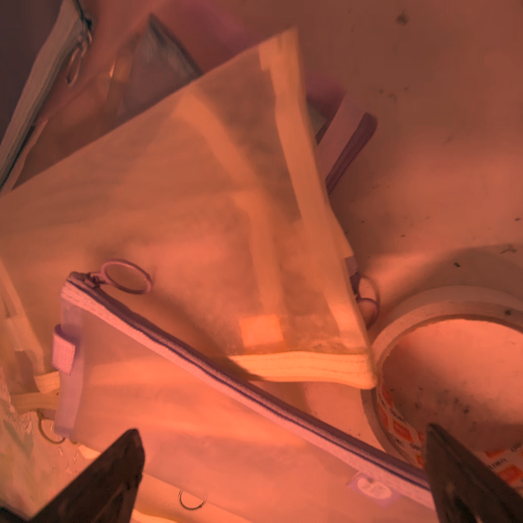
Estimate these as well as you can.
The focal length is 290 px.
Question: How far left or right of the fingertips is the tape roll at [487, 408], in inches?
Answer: 4.1 to the right

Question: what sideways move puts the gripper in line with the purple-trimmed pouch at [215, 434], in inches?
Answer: 1.4 to the left

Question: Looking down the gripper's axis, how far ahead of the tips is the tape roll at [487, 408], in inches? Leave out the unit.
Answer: 1.6

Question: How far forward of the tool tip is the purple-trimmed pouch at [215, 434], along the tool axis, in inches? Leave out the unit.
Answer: 1.8

